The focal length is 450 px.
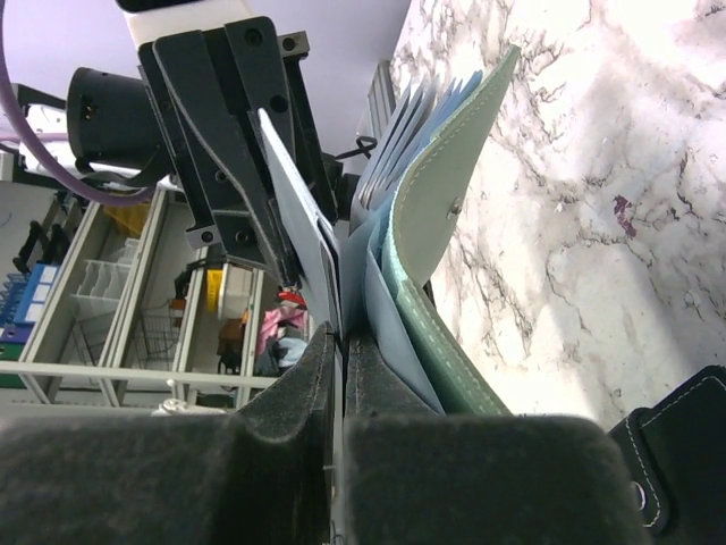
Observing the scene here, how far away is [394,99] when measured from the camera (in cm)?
65.1

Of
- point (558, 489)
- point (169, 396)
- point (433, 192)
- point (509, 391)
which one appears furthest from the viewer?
point (169, 396)

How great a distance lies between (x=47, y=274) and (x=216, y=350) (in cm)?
93.7

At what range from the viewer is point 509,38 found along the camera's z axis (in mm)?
342

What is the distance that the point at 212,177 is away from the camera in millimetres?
208

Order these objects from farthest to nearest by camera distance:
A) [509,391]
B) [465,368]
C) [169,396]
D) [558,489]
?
[169,396] → [509,391] → [465,368] → [558,489]

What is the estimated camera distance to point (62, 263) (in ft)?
7.468

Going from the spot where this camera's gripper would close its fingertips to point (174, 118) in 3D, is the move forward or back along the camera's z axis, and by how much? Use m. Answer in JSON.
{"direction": "forward", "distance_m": 0.055}

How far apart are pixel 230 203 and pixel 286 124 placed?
0.049m

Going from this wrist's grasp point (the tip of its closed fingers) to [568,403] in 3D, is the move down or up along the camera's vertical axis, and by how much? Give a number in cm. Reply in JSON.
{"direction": "down", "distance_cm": 5.0}

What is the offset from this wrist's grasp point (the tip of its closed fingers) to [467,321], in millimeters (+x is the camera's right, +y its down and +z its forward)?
(88, 18, 210)

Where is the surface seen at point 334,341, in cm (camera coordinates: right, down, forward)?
(-0.9, 1.9, 12.7)

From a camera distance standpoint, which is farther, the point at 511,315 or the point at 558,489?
the point at 511,315

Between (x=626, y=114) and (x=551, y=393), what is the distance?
0.507 ft

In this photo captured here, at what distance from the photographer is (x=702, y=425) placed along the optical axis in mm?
148

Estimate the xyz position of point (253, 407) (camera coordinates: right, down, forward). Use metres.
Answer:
(-0.021, 0.024, 0.081)

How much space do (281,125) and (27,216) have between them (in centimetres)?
313.9

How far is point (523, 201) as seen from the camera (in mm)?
303

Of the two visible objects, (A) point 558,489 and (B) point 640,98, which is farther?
(B) point 640,98

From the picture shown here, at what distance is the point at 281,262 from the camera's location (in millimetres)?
156

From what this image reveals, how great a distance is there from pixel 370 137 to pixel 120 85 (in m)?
0.488

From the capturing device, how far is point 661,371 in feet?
0.618

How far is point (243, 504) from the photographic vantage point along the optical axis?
0.153 ft

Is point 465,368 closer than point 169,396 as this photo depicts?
Yes

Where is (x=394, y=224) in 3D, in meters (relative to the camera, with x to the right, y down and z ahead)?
(0.008, -0.014, 0.123)

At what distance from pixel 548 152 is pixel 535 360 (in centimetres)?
13.1

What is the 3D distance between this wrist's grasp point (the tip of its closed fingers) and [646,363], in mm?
140
